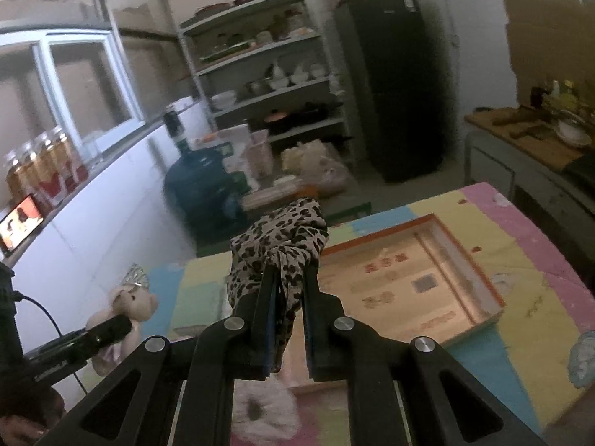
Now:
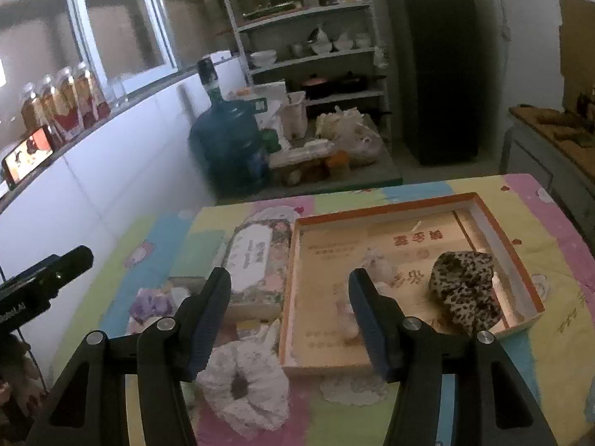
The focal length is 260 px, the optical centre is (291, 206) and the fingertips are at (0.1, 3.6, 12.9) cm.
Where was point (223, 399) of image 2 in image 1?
[241, 423]
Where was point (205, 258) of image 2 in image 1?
[204, 310]
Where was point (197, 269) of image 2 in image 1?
[198, 320]
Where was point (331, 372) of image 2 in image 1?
[328, 385]
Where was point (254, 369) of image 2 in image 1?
[264, 393]
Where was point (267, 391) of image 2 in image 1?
[278, 409]
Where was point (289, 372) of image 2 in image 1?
[293, 391]
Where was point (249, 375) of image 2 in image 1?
[261, 398]
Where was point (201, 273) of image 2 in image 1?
[203, 322]
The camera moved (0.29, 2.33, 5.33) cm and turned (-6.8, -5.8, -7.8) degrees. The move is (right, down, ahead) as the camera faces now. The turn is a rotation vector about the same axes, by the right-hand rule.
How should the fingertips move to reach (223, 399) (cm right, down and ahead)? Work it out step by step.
In image 1: (241, 423)
Lens distortion: too large to triangulate
Estimated depth ≈ 19.3 cm
Right of the camera ≈ -6.6 cm
Down from the camera ≈ 18.7 cm
From the fingertips = (right, down, depth) - fingertips = (-6.6, 18.7, 19.3) - (0.1, 3.6, 12.9) = (-6.7, 15.1, 6.4) cm
Between the fingers? no
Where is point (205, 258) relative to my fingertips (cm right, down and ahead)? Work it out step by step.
In image 1: (204, 310)
Lens distortion: too large to triangulate
Estimated depth ≈ 31.6 cm
Right of the camera ≈ -11.0 cm
Down from the camera ≈ 6.7 cm
From the fingertips = (right, down, depth) - fingertips = (-11.0, 6.7, 31.6) - (0.1, 3.6, 12.9) = (-11.1, 3.1, 18.7) cm
Between the fingers? no
